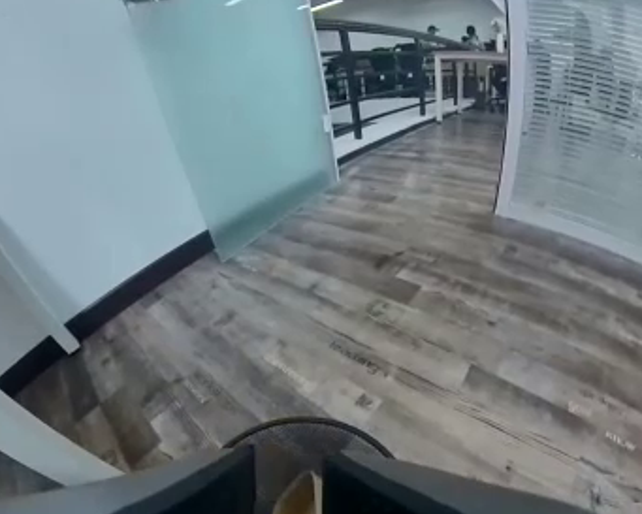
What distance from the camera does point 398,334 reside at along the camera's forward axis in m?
0.76

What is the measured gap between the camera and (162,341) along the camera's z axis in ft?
2.81

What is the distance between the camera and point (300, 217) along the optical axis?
1.51 meters

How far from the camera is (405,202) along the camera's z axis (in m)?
1.50

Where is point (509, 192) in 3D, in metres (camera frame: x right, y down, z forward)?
(0.840, -0.307, 1.210)

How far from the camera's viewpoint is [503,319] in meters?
0.76

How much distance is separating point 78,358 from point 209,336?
583 millimetres

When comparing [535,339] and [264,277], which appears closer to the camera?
[535,339]

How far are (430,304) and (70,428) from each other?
117.7 centimetres

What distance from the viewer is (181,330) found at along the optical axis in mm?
893

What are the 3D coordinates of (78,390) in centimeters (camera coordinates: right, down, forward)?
(-81.7, 42.4, 69.5)

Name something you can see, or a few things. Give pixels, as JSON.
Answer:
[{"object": "trash bin", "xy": [304, 422]}]

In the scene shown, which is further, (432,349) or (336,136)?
(336,136)

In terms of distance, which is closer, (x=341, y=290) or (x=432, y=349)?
(x=432, y=349)

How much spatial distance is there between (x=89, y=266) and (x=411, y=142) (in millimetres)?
2688

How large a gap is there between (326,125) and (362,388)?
149.6cm

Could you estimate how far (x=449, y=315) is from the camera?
0.80m

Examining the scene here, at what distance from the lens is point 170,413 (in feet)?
2.02
